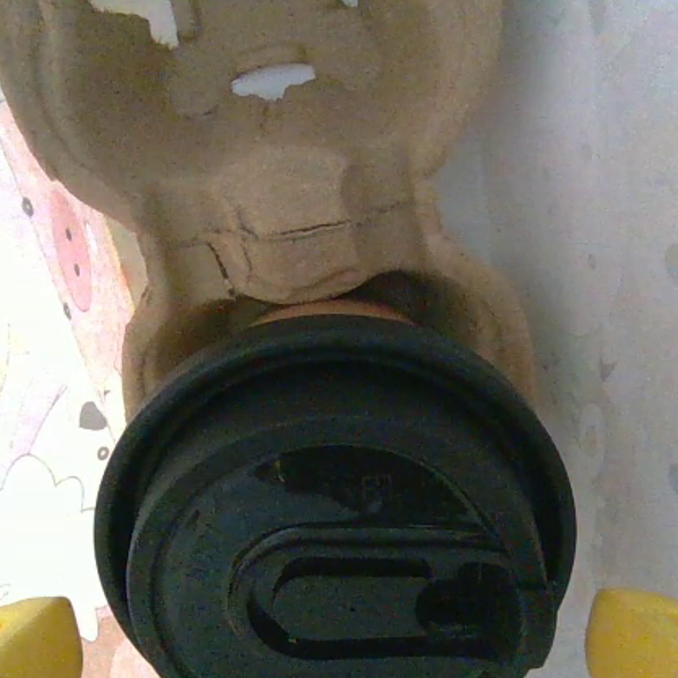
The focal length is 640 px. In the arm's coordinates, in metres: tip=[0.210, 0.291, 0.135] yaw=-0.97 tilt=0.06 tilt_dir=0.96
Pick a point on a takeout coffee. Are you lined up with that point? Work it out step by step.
Takeout coffee: at (335, 538)
Spot straight below the gripper: (334, 579)
Offset right in the picture ≈ 0.000 m
Offset up in the picture ≈ 0.007 m
Picture right, in the arm's axes = (cos(yaw), sin(yaw)) = (cos(-0.97), sin(-0.97)) = (0.565, -0.825)
Picture up, in the arm's axes = (-sin(yaw), cos(yaw)) = (0.825, 0.565)
Move = offset right × picture right + offset up × picture up = 0.000 × (0.565, -0.825) + 0.007 × (0.825, 0.565) = (0.006, 0.004) m
New position = tip + move = (0.210, 0.291) + (0.006, 0.004) = (0.216, 0.295) m
Distance to move = √(0.006² + 0.004²) = 0.007 m
Lined up (within 0.02 m)? 0.007 < 0.02, so yes
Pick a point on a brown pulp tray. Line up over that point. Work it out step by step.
Brown pulp tray: at (277, 155)
Spot straight below the gripper: (334, 579)
Offset right in the picture ≈ -0.012 m
Offset up in the picture ≈ 0.063 m
Picture right, in the arm's axes = (cos(yaw), sin(yaw)) = (cos(-0.97), sin(-0.97)) = (0.565, -0.825)
Picture up, in the arm's axes = (-sin(yaw), cos(yaw)) = (0.825, 0.565)
Move = offset right × picture right + offset up × picture up = -0.012 × (0.565, -0.825) + 0.063 × (0.825, 0.565) = (0.045, 0.045) m
New position = tip + move = (0.210, 0.291) + (0.045, 0.045) = (0.255, 0.336) m
Distance to move = √(0.045² + 0.045²) = 0.064 m
Lined up already (within 0.02 m)? 0.064 ≥ 0.02, so no
